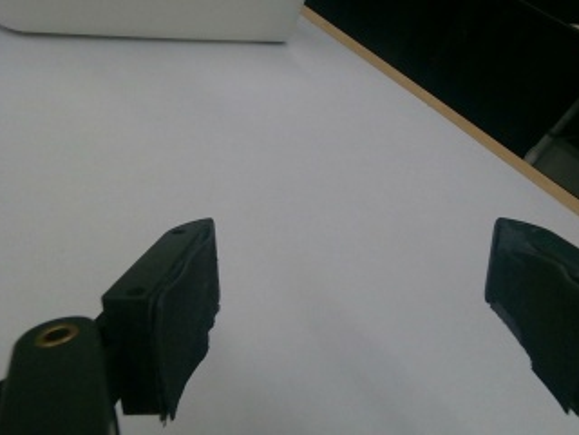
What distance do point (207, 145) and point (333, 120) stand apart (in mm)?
128

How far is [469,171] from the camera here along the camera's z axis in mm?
354

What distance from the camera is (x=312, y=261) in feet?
0.702

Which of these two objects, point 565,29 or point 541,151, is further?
point 541,151

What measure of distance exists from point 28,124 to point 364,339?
0.212 meters

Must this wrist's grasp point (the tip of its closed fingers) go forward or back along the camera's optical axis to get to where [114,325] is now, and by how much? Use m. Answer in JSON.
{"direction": "back", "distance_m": 0.044}

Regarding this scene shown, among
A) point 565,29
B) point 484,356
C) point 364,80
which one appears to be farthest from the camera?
point 565,29

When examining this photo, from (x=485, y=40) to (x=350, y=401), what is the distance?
1.775 m

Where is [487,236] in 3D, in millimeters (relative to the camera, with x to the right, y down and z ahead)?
(149, 14, 285)

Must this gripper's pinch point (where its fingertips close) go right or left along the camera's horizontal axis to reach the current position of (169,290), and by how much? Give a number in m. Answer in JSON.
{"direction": "left", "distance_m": 0.038}

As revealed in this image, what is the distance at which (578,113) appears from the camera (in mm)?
1428

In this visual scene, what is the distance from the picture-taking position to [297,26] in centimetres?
48.3

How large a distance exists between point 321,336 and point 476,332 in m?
0.096

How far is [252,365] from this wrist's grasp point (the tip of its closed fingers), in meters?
0.082

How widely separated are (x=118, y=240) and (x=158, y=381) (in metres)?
0.132

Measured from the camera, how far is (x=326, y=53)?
449 mm

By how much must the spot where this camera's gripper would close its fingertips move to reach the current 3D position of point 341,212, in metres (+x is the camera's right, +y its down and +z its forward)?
(0.017, -0.009, 0.141)

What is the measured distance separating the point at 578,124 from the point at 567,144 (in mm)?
86

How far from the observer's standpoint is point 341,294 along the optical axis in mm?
204

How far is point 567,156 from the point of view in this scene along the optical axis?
1504mm

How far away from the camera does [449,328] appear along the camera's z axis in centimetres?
20.9

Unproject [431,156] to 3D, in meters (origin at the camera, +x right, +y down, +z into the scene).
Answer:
(0.129, -0.055, 0.349)

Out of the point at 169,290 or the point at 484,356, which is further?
the point at 484,356

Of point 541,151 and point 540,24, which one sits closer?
point 540,24

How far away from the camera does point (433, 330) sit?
20.5 cm

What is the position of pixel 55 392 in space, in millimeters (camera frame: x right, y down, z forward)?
(-30, 23, 53)

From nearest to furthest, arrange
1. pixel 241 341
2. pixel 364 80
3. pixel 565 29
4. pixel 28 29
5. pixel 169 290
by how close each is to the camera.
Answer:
1. pixel 169 290
2. pixel 241 341
3. pixel 28 29
4. pixel 364 80
5. pixel 565 29
